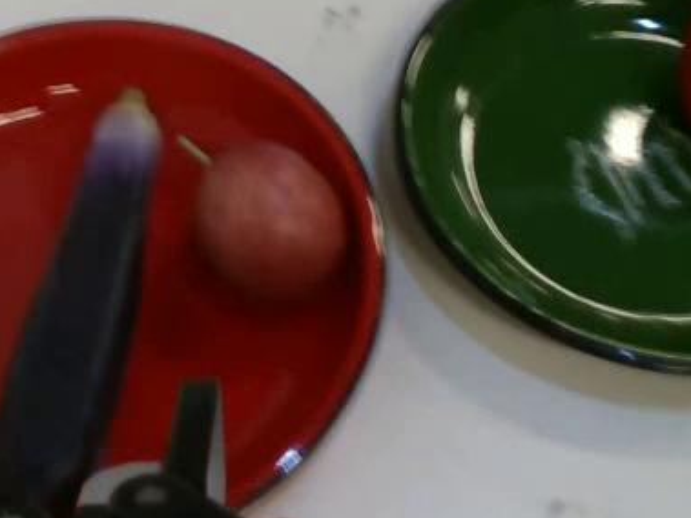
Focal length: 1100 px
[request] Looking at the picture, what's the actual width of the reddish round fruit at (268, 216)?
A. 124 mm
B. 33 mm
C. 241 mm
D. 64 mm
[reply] D
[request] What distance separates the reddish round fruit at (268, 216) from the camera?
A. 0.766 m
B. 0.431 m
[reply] B
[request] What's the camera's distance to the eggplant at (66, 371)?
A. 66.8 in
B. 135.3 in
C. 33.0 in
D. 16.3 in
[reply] D
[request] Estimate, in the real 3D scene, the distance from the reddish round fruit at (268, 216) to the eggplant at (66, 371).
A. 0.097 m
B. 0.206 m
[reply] A
